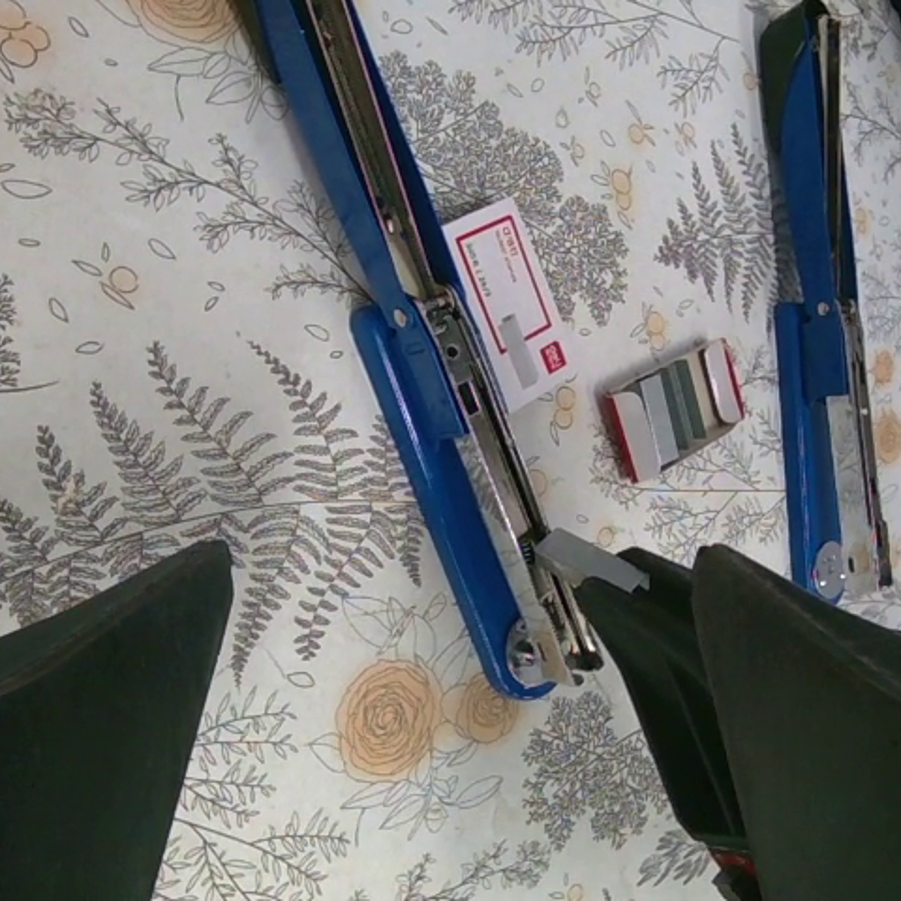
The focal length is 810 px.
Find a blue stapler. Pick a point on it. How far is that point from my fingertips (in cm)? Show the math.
Where the fingertips would meet: pixel (463, 561), depth ≈ 14.9 cm
Blue stapler: pixel (800, 42), depth ≈ 36.7 cm
Ahead = object depth - fingertip depth = 36.7 - 14.9 = 21.8 cm
Right of the fingertips ≈ 15.2 cm
Down from the fingertips ≈ -21.0 cm
Straight-line distance = √(ahead² + right² + down²) = √(21.8² + 15.2² + (-21.0)²) = 33.9 cm
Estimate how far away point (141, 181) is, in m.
0.225
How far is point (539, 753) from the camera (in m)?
0.304
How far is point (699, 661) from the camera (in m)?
0.213
